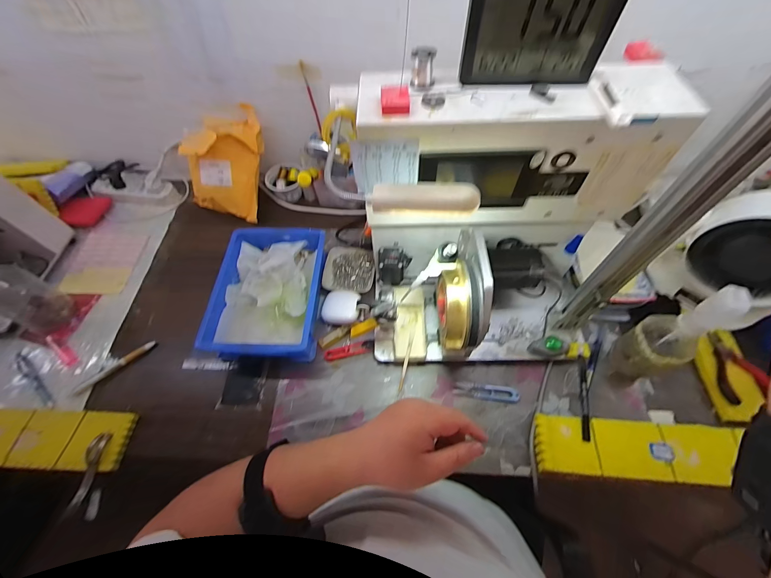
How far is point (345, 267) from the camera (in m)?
0.628
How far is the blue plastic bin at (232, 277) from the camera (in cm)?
59.2
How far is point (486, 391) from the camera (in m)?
0.518
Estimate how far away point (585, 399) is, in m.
0.476
